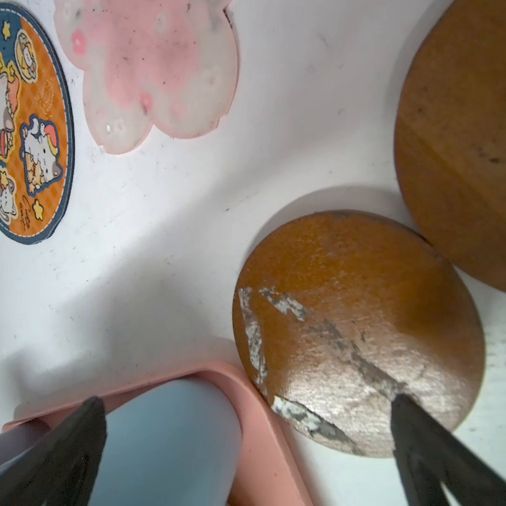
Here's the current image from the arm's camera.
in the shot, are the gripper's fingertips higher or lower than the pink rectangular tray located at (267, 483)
higher
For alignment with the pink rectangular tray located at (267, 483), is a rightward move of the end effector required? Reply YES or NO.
YES
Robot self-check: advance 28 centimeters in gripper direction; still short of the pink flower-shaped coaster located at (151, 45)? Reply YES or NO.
NO
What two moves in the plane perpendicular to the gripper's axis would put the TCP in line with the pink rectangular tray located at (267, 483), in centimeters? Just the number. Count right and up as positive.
1.2, -11.1
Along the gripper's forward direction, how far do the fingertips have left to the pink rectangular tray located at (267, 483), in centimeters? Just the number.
3.5
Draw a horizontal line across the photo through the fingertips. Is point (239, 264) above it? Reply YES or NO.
YES
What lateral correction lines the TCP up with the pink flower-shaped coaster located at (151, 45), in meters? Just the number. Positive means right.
-0.057
